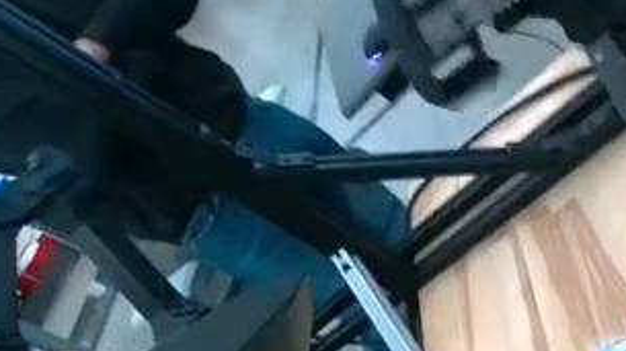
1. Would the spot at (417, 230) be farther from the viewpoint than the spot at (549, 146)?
Yes
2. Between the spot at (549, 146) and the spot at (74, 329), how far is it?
142.9 inches
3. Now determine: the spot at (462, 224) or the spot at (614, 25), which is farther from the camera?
The spot at (462, 224)
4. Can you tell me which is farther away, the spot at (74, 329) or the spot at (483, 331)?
The spot at (74, 329)
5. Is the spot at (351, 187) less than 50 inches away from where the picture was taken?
Yes
